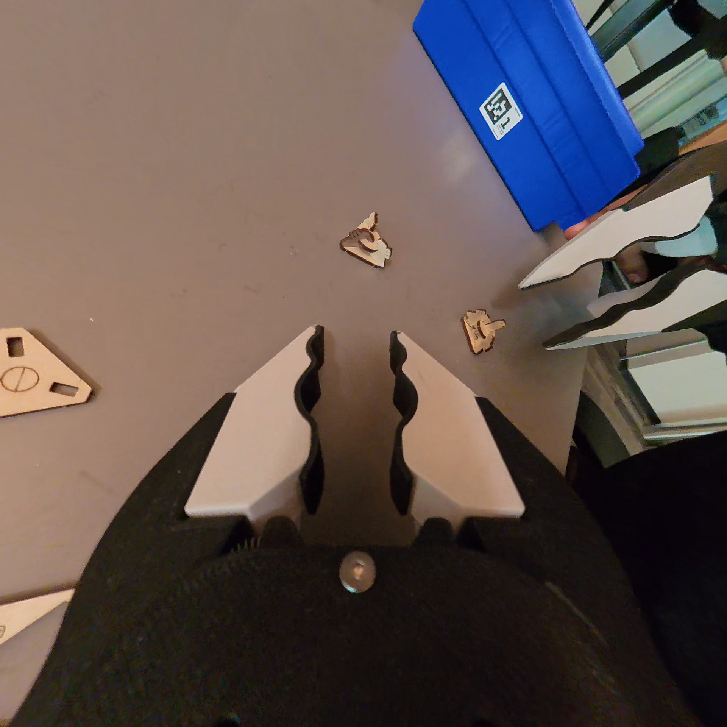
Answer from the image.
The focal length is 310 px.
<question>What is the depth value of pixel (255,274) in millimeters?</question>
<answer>147 mm</answer>
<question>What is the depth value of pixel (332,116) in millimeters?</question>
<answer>214 mm</answer>
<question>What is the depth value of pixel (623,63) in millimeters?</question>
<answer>3955 mm</answer>
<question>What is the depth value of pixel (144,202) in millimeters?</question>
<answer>127 mm</answer>
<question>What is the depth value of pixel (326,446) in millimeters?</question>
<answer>144 mm</answer>
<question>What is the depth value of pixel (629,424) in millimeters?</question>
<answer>2467 mm</answer>
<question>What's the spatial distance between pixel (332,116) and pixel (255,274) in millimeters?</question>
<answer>150 mm</answer>
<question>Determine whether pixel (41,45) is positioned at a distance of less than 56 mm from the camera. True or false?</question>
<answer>false</answer>
